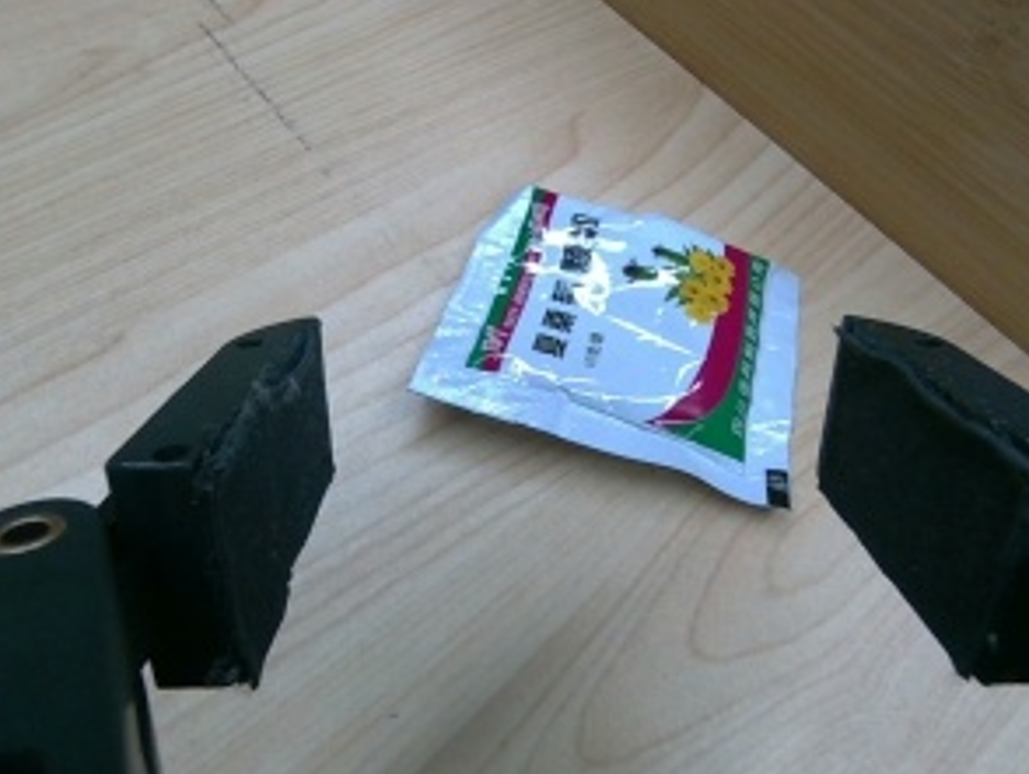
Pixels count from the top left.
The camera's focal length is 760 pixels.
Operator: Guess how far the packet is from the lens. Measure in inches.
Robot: 6.7 in
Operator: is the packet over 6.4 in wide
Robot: no
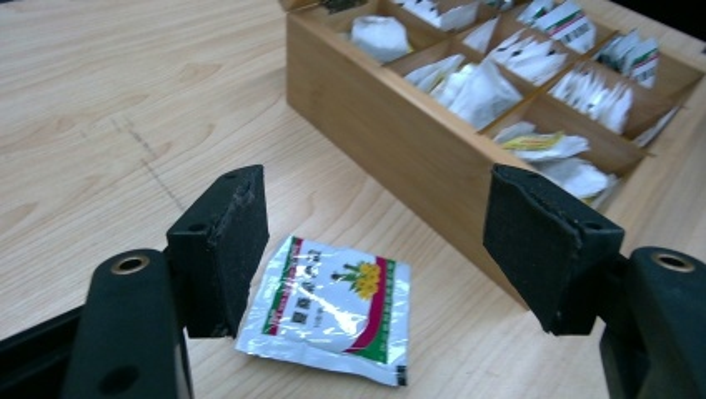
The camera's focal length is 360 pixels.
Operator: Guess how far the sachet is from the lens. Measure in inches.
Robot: 7.4 in
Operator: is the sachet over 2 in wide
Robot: yes
